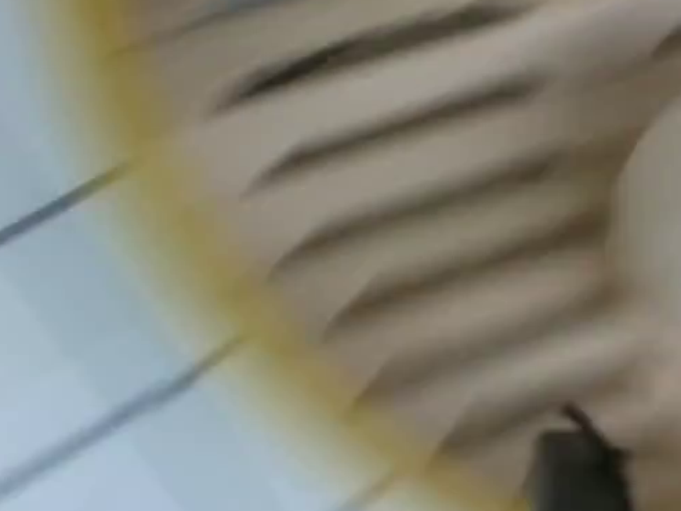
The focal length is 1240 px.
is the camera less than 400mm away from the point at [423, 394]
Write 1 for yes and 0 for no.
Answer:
1
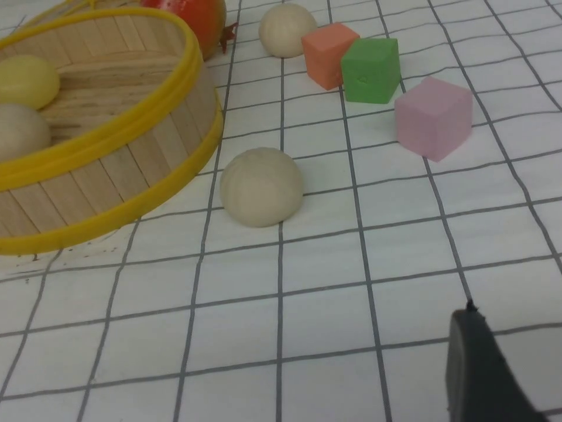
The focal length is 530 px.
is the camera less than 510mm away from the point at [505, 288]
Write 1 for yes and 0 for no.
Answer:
1
